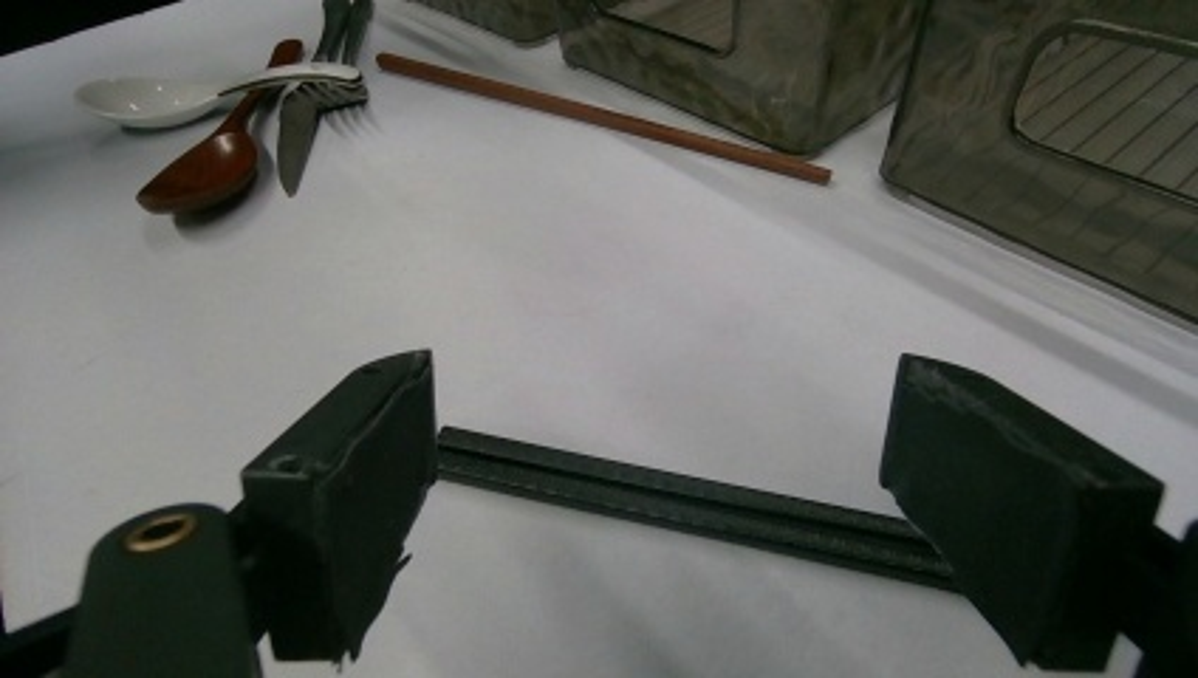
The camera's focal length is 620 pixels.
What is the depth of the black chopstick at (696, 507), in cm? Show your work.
Real span ≈ 1.2 cm
Edge pixels: (692, 531), (702, 481)
Span in pixels = √((702 − 692)² + (531 − 481)²) = 51 px
Depth = focal length × real span / span in pixels = 620 × 1.2 / 51 = 14.6 cm
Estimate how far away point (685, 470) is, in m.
0.15
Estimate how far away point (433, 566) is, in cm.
14.2
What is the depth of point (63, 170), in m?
0.30
